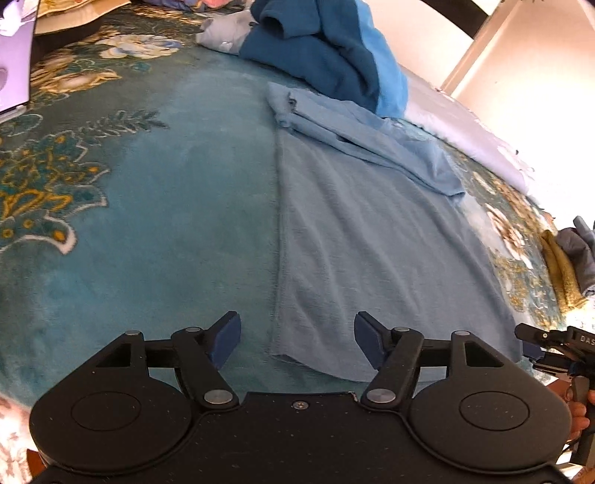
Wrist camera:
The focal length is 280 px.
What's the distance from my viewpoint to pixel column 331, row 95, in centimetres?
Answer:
48.1 centimetres
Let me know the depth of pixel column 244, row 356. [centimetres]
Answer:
14.8 centimetres
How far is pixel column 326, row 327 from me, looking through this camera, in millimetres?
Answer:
180 millimetres
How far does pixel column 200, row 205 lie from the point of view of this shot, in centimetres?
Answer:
20.1 centimetres
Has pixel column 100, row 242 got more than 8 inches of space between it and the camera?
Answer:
no
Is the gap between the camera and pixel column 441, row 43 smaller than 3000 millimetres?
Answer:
yes
